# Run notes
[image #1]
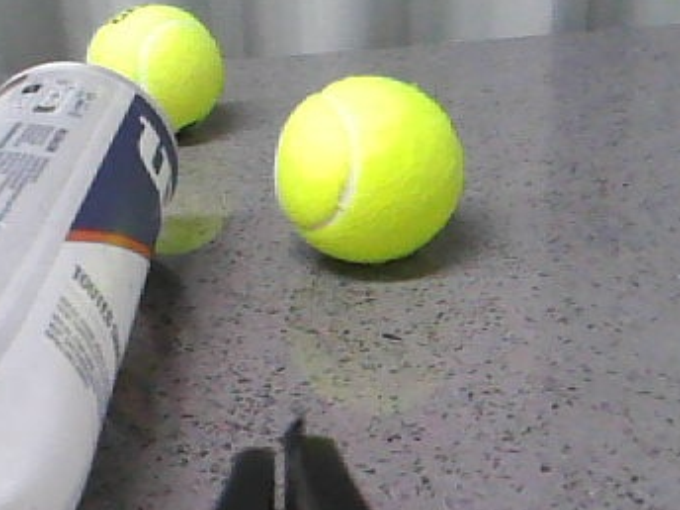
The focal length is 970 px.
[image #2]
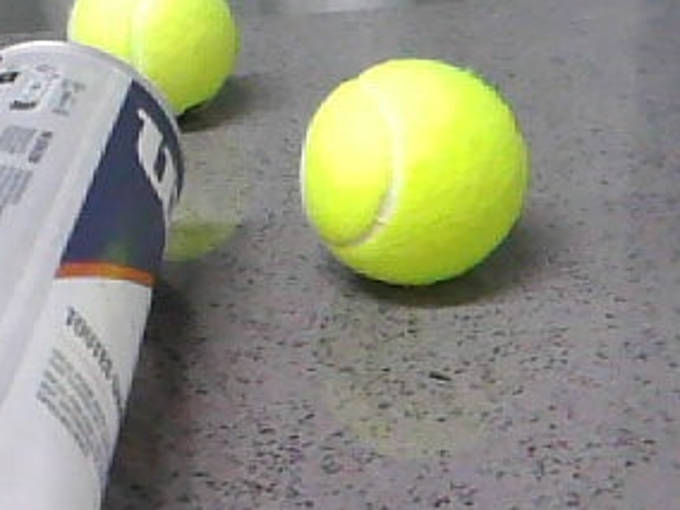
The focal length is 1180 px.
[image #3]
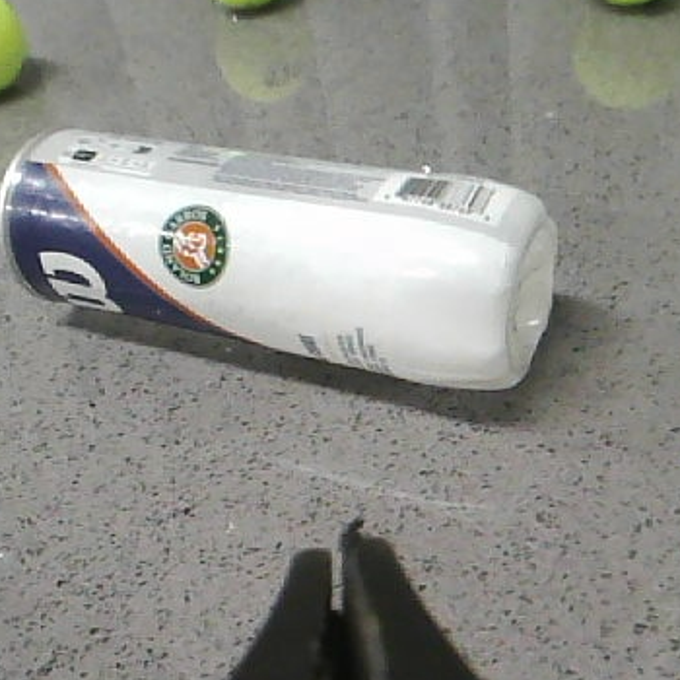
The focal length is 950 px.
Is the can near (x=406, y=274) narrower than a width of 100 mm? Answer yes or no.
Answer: yes
